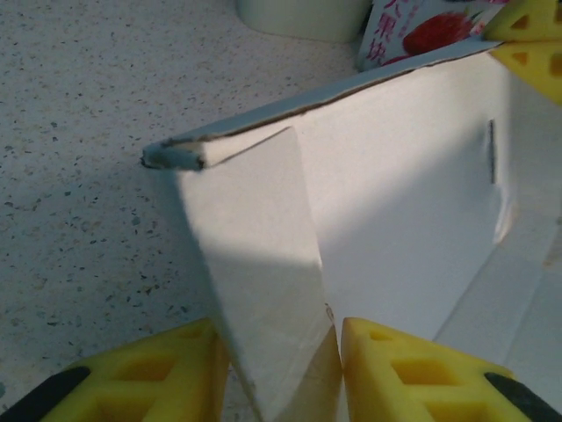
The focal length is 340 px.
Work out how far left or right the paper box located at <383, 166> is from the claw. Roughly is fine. 3 centimeters to the right.
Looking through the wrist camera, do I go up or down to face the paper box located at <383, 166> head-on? Up.
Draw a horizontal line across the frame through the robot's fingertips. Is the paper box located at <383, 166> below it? No.
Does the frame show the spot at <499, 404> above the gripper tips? No.
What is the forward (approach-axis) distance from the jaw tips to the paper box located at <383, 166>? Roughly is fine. 4 centimeters.
